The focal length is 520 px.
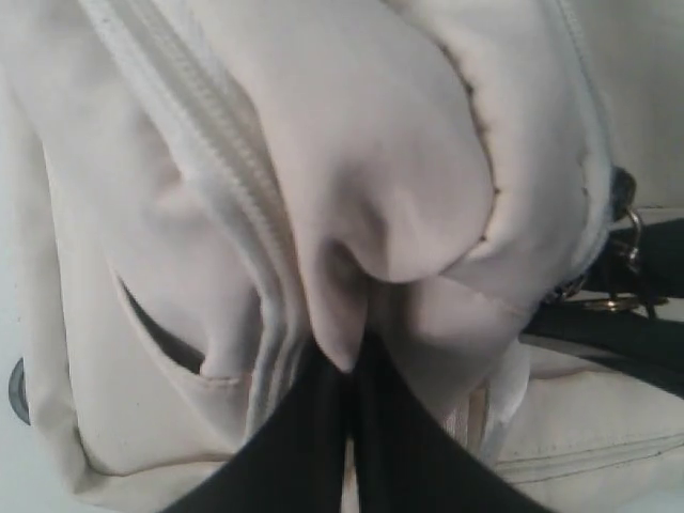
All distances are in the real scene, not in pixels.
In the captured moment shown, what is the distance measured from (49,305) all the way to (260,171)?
12.4 centimetres

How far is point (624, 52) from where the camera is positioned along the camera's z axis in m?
0.229

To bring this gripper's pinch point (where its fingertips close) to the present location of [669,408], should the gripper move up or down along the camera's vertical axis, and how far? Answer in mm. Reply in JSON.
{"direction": "down", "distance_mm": 41}

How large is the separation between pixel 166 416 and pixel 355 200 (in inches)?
4.90

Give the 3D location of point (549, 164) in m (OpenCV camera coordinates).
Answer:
(0.043, -0.014, 0.108)

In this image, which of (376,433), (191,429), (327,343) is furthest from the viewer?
(191,429)

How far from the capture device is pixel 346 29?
0.105 m

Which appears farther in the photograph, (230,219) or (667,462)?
(667,462)

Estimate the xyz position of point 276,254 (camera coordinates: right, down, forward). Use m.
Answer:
(-0.013, 0.005, 0.109)

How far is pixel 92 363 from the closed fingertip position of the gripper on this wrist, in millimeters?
111

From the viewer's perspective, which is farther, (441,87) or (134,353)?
(134,353)

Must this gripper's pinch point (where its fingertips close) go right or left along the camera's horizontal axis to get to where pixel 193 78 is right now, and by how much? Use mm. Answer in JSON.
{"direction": "left", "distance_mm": 32}

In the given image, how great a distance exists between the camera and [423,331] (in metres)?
0.117

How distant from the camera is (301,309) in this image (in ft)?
0.366

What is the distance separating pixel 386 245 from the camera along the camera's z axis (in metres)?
0.108

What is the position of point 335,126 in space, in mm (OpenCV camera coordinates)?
(-1, -21, 102)

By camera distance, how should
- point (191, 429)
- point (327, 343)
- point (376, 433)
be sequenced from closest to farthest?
point (376, 433) → point (327, 343) → point (191, 429)

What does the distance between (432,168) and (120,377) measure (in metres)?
0.140

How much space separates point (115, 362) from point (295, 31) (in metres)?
0.136

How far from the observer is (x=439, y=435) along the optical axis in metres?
0.077

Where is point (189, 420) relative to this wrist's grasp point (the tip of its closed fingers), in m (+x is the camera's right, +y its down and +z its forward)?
(-0.054, 0.034, 0.065)

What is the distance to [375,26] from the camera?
10.5 centimetres

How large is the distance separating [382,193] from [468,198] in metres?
0.017

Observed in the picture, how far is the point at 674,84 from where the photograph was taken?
233 millimetres

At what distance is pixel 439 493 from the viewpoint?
0.063 meters

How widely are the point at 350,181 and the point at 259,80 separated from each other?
27mm

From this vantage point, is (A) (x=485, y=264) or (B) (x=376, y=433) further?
(A) (x=485, y=264)
